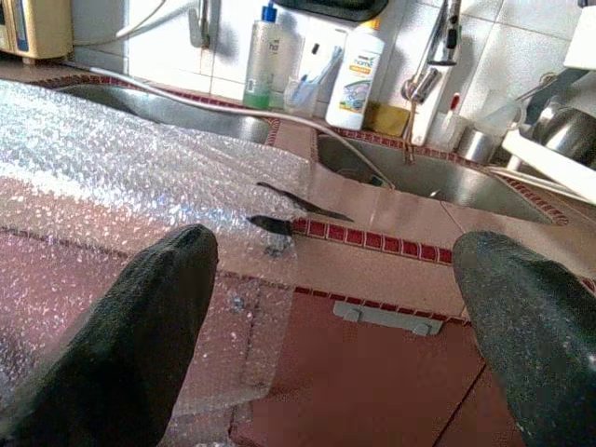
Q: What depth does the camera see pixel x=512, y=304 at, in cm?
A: Close to 7.6 cm.
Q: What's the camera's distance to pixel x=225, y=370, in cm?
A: 42.3 cm.
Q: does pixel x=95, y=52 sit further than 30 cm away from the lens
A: yes
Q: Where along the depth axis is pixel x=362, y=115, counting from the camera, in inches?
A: 30.9 in from the camera.
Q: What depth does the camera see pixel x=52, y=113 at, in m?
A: I'd say 0.419 m.
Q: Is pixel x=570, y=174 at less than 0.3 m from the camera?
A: no
